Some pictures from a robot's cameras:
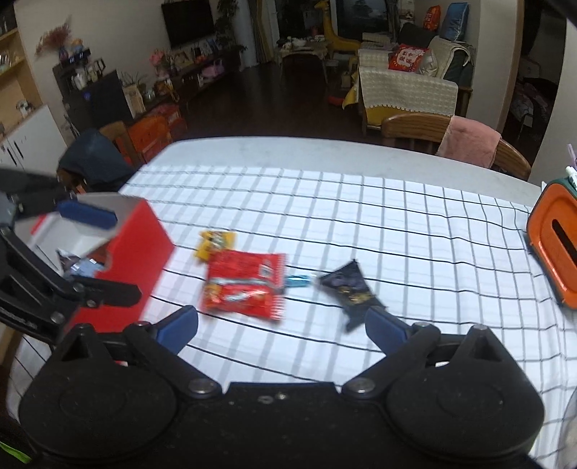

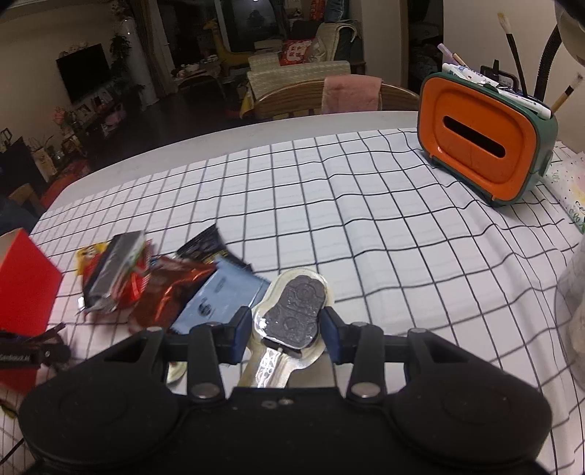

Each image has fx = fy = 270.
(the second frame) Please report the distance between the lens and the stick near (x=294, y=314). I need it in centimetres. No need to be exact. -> Approx. 14 cm
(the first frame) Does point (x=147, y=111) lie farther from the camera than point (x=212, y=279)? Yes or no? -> Yes
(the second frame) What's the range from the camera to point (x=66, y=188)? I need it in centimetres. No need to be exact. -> Approx. 53 cm
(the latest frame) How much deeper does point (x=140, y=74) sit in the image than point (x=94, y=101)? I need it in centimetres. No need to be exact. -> Approx. 69 cm
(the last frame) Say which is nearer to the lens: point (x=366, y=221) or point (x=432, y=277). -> Point (x=432, y=277)
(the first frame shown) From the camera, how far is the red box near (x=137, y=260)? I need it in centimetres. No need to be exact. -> Approx. 30 cm
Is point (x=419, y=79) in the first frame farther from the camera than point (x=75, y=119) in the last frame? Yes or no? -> No
